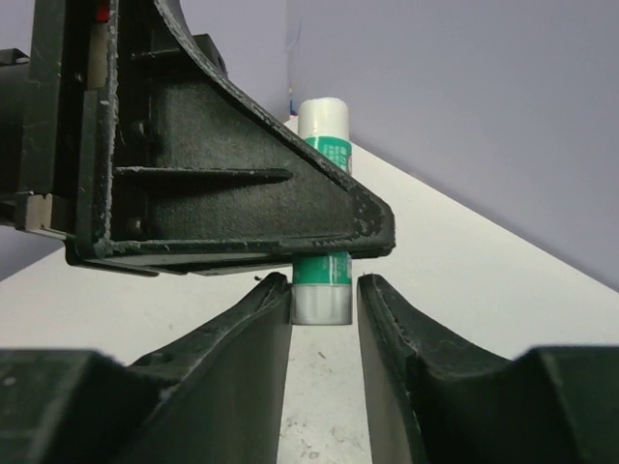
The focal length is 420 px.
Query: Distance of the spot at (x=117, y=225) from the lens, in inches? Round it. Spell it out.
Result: five inches
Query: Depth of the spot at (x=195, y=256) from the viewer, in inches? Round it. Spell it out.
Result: five inches
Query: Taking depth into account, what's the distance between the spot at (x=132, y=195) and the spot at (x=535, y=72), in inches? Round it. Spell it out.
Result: twenty-one inches
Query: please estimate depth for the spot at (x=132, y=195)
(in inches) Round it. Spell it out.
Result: five inches
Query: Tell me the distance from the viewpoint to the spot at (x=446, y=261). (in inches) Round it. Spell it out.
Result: twenty-four inches
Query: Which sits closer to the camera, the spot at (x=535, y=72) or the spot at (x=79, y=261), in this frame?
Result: the spot at (x=79, y=261)
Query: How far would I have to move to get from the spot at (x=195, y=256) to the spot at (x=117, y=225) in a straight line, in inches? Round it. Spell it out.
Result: one inch
